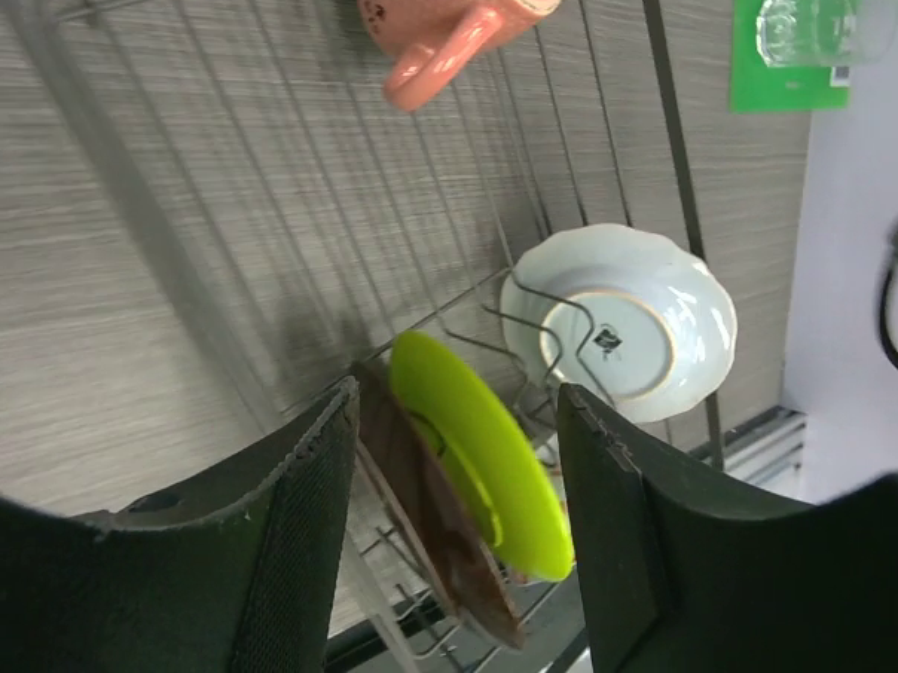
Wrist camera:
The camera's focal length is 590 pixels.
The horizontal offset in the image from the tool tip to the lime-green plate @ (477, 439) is 4 mm right.
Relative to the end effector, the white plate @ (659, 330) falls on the right.
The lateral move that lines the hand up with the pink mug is 13 mm left.
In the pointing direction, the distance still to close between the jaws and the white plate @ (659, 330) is 128 mm.
